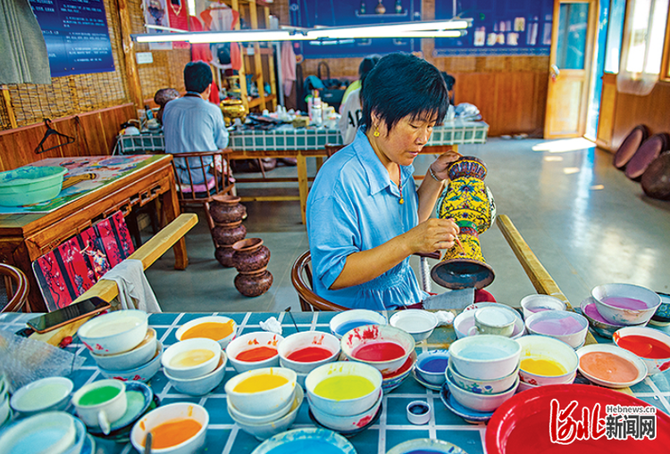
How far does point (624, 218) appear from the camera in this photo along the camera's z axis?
173 inches

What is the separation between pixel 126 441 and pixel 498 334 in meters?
0.81

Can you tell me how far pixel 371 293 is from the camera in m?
1.64

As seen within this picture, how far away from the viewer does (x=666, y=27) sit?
216 inches

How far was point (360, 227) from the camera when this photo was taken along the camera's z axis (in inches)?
61.5

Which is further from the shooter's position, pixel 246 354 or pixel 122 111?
pixel 122 111

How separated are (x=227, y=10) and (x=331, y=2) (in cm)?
333

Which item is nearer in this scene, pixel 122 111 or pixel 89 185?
pixel 89 185

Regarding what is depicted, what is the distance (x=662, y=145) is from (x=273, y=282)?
4.98 meters

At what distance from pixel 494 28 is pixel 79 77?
23.9 ft

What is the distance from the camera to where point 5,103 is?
289cm

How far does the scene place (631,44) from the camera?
21.4 feet

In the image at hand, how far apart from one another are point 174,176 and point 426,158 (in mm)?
4690

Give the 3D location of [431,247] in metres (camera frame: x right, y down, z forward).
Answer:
(0.28, 0.06, 1.30)

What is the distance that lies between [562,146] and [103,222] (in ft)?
24.2

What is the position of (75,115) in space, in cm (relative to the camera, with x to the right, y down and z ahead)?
(-206, -89, 361)

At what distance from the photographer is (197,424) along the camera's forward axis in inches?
32.6

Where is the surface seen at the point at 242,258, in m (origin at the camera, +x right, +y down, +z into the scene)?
(-0.63, 0.21, 3.08)

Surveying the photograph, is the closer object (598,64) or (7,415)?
(7,415)

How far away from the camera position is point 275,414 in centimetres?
82

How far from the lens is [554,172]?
607 cm

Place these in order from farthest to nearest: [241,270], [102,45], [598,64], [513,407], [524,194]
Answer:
[598,64]
[524,194]
[102,45]
[241,270]
[513,407]

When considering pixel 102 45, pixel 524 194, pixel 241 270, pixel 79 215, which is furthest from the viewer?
pixel 524 194
